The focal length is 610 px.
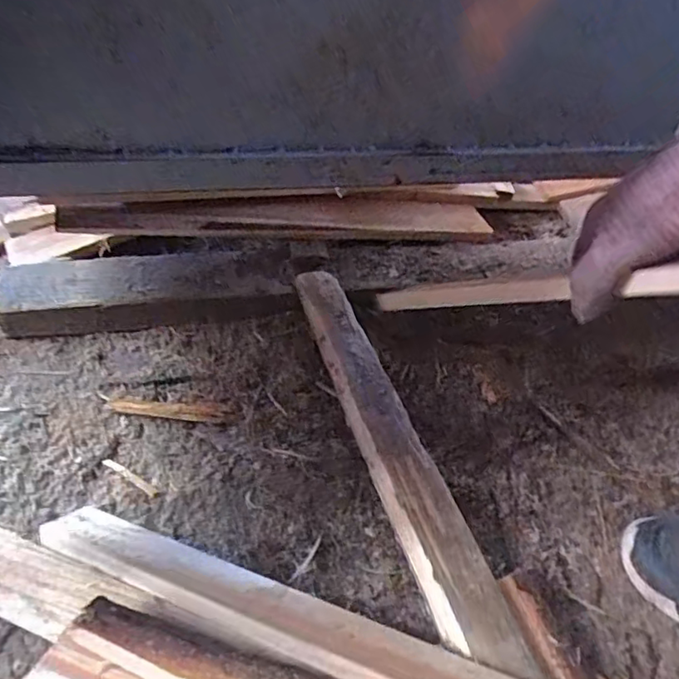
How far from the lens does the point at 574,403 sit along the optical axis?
2.150 ft

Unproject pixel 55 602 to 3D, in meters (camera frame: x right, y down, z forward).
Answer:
(-0.200, 0.185, 0.427)

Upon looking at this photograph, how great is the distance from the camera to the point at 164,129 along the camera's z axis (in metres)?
0.537

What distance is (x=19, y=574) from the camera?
17.28 inches

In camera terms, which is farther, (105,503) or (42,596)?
(105,503)

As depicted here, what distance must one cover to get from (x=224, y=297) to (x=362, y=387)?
0.187m

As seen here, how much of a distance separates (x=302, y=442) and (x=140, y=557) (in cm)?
18.2

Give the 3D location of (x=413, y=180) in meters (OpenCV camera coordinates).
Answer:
(0.079, -0.170, 0.653)

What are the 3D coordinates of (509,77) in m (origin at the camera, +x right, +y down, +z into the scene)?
(0.171, -0.264, 0.612)

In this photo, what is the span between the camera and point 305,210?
2.242 feet

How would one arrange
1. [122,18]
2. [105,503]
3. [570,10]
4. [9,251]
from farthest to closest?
[9,251], [570,10], [105,503], [122,18]

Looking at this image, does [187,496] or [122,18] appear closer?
[122,18]

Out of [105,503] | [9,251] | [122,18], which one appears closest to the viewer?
[122,18]

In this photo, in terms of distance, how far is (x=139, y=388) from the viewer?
593 mm

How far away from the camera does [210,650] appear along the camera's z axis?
0.382m

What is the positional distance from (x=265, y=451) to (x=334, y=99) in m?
0.341

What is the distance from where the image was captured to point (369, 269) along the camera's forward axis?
687mm

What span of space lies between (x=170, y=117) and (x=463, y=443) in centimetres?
41.0

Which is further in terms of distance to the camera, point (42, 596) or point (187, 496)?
point (187, 496)

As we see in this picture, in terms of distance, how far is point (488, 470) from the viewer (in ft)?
1.905

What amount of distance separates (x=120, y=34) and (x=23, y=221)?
0.300 m

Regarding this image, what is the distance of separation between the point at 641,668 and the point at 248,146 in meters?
0.552

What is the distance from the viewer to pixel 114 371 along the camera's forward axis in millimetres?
609
